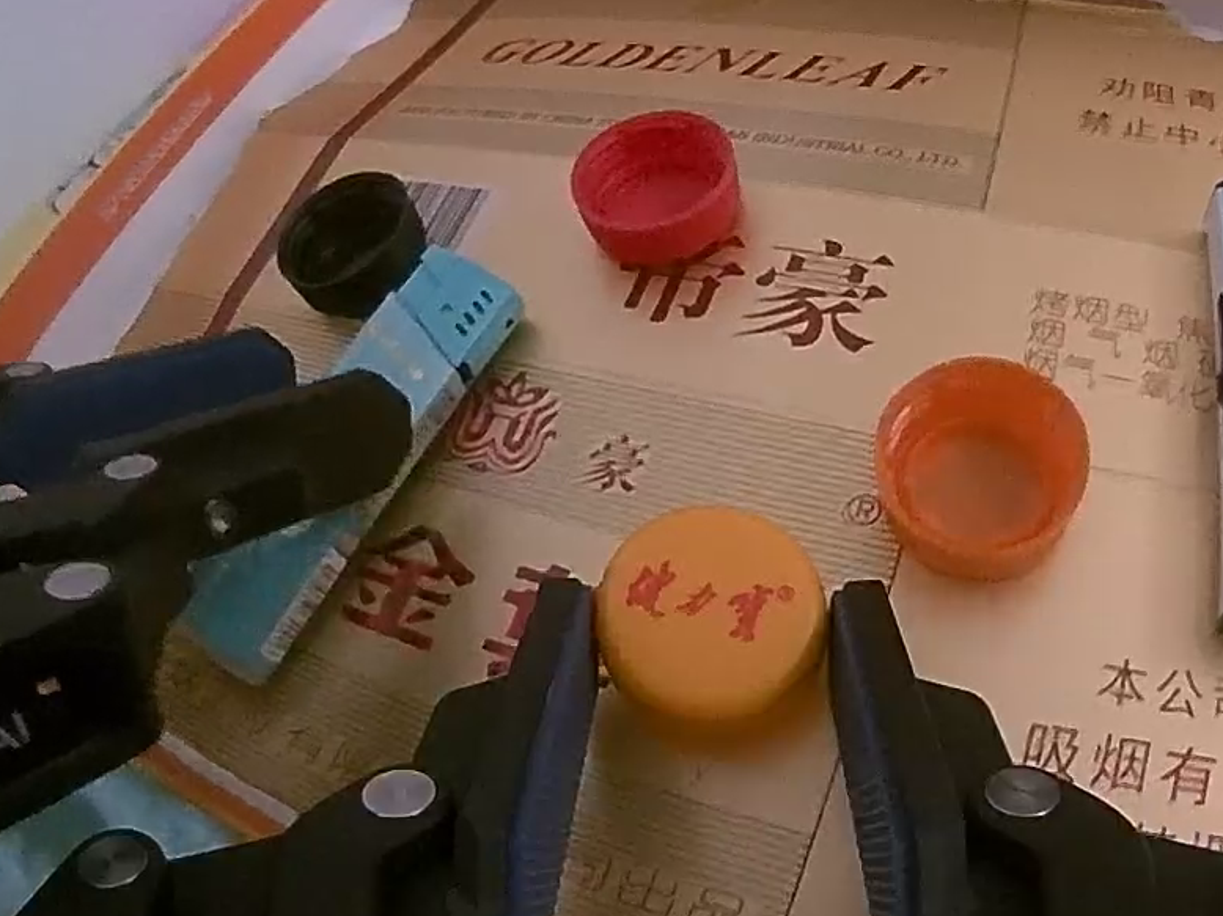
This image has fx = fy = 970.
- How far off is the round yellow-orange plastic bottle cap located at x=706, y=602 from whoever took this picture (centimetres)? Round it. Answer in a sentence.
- The distance between the lens and the round yellow-orange plastic bottle cap located at x=706, y=602 is 12 cm.
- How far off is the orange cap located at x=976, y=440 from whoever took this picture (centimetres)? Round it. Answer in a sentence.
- The distance between the lens and the orange cap located at x=976, y=440 is 14 cm.
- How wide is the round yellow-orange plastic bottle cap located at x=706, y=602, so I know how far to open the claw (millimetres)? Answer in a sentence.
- The round yellow-orange plastic bottle cap located at x=706, y=602 is approximately 29 mm in width.
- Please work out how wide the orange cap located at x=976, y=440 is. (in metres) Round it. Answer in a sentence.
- The estimated width of the orange cap located at x=976, y=440 is 0.03 m.
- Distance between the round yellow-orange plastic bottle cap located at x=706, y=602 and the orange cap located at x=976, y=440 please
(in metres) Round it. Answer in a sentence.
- Measured in 3D, the distance from the round yellow-orange plastic bottle cap located at x=706, y=602 to the orange cap located at x=976, y=440 is 0.05 m.
